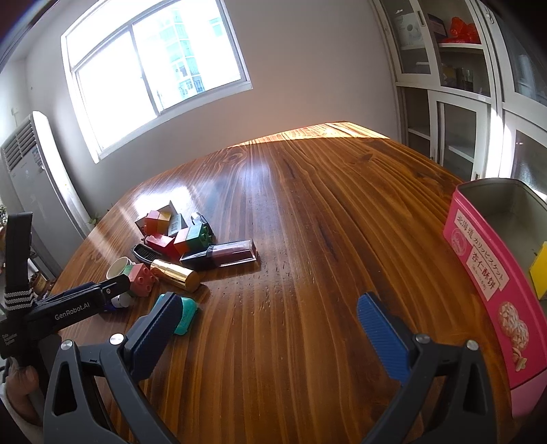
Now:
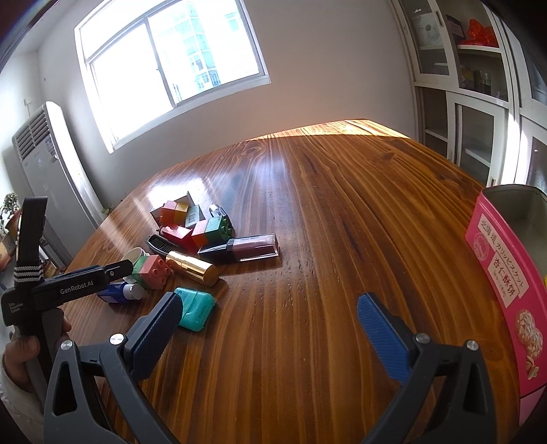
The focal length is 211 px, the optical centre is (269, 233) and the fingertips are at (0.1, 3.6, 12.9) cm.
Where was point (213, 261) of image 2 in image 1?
[194, 267]
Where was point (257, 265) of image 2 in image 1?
[236, 270]
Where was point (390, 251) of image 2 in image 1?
[365, 251]
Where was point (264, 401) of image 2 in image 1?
[246, 399]
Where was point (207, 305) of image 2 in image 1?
[190, 310]
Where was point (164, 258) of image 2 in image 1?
[149, 266]
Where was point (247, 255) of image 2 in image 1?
[226, 260]
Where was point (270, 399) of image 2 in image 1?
[251, 397]
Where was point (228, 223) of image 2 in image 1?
[208, 230]
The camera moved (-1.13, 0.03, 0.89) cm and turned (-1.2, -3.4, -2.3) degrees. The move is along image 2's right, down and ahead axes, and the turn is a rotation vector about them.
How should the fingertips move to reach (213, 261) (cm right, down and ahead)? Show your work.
Match in image 1: (194, 267)
Lens distortion: small
Without the rotation = (194, 267) rotated by (1.2, 3.4, 2.3) degrees = (207, 259)
Disparity in x = 207 - 213 = -6 px, too small to triangulate
Depth by eye ≈ 23.6 cm
Right of the camera ≈ -6.4 cm
Down from the camera ≈ 3.2 cm
From the fingertips = (right, down, depth) - fingertips = (-6.4, 3.2, 23.6) - (0.1, 3.6, 12.9) = (-6.5, -0.4, 10.7) cm
Is that point where the fingertips would close? no
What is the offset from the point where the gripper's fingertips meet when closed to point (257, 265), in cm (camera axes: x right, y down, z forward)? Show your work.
Match in image 1: (236, 270)
Lens distortion: small
Without the rotation = (236, 270) rotated by (1.2, 3.4, 2.3) degrees = (247, 264)
Disparity in x = 247 - 257 = -10 px
Pixels from centre = 247 - 269 = -22 px
Depth = (focal length × move right - pixels from centre × move ahead) / disparity = (211 × (-1.13) - (-22) × 0.89) / (-10) = (-238.43 - (-19.58)) / (-10) = -218.85 / (-10) = 21.9 cm
Right of the camera = (x - centre x) × depth / focal length = (257 - 269) × 21.9 / 211 = -1.2 cm
Down from the camera = (y - centre y) × depth / focal length = (265 - 233) × 21.9 / 211 = 3.3 cm
From the fingertips = (right, down, depth) - fingertips = (-1.2, 3.3, 21.9) - (0.1, 3.6, 12.9) = (-1.3, -0.3, 9.0) cm
Is that point where the fingertips would close? no
